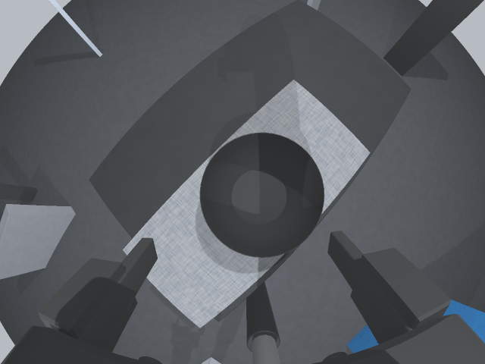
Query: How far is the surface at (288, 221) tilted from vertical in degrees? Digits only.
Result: 38
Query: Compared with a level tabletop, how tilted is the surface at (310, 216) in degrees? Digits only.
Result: 75
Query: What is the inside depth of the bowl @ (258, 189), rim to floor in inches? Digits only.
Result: 4.5
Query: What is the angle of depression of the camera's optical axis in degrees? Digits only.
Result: 84
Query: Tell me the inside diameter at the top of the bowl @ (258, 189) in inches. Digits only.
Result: 9.3
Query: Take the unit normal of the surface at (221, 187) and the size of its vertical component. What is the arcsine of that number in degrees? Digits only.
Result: 37
